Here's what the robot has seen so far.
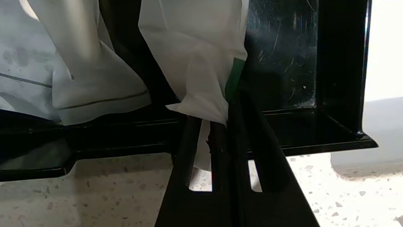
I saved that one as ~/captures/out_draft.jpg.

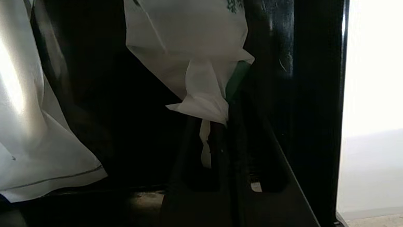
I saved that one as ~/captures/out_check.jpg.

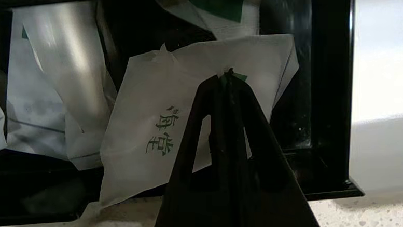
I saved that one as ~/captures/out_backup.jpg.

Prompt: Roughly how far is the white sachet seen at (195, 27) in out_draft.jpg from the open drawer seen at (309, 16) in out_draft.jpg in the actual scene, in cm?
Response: 8.0 cm

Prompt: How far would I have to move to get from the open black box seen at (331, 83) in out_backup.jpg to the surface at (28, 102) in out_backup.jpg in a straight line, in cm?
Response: 15.2 cm

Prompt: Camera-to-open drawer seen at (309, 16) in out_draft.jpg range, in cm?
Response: 16.2 cm

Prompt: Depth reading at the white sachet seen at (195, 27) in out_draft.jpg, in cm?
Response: 10.6 cm

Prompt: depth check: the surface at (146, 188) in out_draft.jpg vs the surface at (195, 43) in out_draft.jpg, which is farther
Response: the surface at (146, 188) in out_draft.jpg

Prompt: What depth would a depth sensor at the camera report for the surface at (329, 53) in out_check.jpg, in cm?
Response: 11.8 cm

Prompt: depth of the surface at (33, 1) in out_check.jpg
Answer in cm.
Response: 13.1 cm

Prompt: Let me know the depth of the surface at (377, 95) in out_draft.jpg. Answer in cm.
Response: 32.0 cm

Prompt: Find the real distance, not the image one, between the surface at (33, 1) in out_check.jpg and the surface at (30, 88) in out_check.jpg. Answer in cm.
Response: 3.6 cm

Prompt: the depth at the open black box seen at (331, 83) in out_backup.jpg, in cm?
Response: 15.5 cm

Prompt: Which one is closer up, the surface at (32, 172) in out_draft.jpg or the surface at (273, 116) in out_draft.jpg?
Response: the surface at (32, 172) in out_draft.jpg

